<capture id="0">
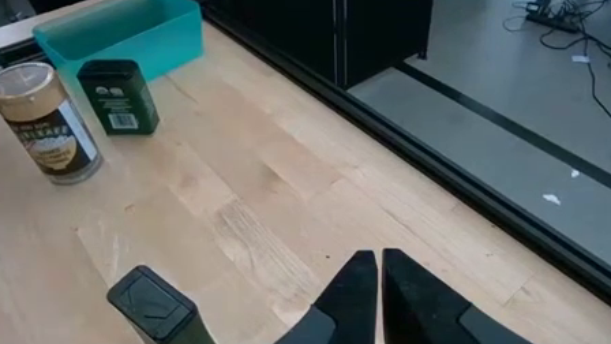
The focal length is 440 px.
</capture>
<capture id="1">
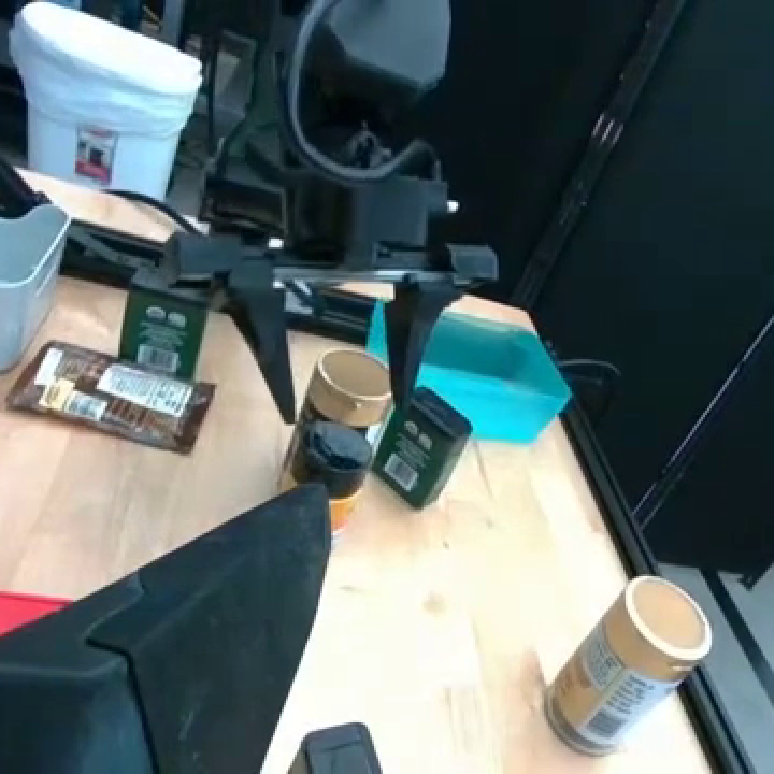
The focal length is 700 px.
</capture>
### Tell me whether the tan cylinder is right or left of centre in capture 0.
left

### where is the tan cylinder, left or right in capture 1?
right

